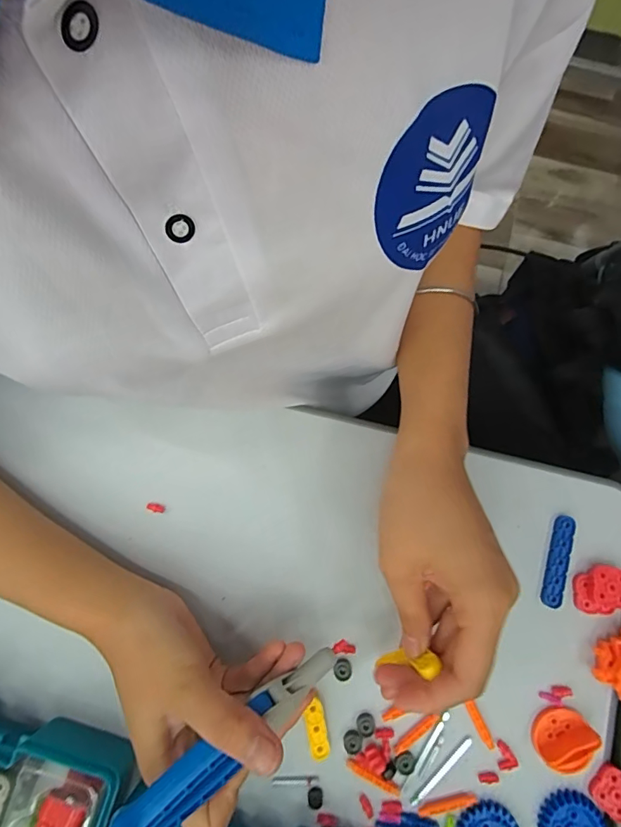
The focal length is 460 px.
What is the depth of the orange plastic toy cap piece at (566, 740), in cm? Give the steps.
Opposite edges: (539, 711), (587, 766)
True size ≈ 4.7 cm
Size in the image = √((587 - 539)² + (766 - 711)²) = 73 px
Depth = focal length × true size / size in the image = 460 × 4.7 / 73 = 29.6 cm
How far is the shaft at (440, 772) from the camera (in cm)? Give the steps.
Opposite edges: (471, 737), (410, 806)
True size ≈ 5.9 cm
Size in the image = √((471 - 410)² + (806 - 737)²) = 92 px
Depth = focal length × true size / size in the image = 460 × 5.9 / 92 = 29.5 cm
